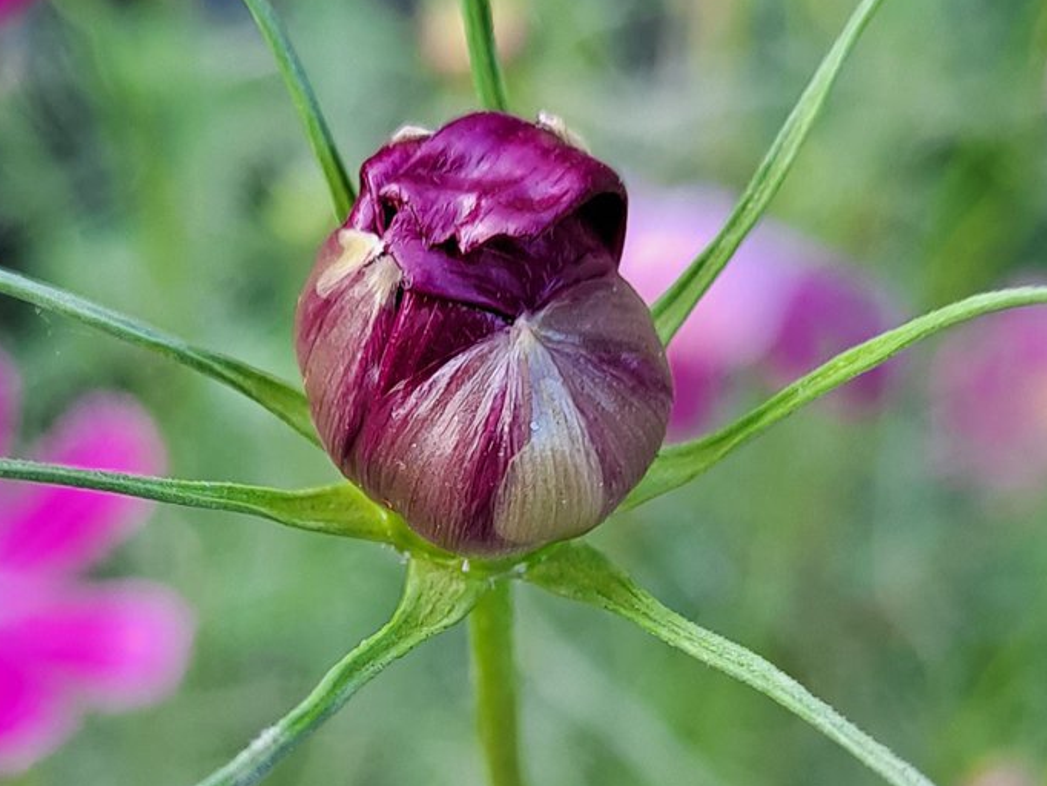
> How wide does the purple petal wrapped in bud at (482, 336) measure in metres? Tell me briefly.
The width across the purple petal wrapped in bud at (482, 336) works out to 0.009 m.
